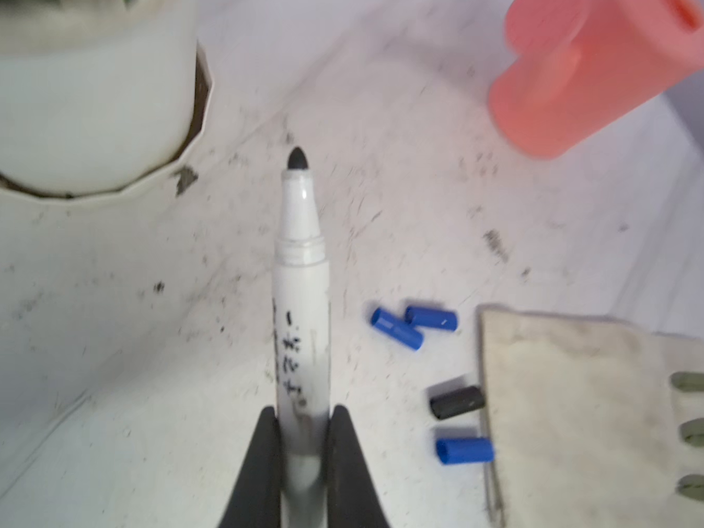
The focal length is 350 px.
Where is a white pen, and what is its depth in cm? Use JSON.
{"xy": [300, 299], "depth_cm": 7.8}
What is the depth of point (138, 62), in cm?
13.9
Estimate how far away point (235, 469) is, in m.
0.19
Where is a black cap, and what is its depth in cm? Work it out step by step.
Location: (456, 401)
Edges: (430, 410), (483, 393)
Size in pixels = √((483 − 430)² + (410 − 393)²) = 56 px
Real size ≈ 3.7 cm
Depth = focal length × real size ÷ size in pixels = 350 × 3.7 ÷ 56 = 23.1 cm
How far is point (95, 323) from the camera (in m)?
0.20
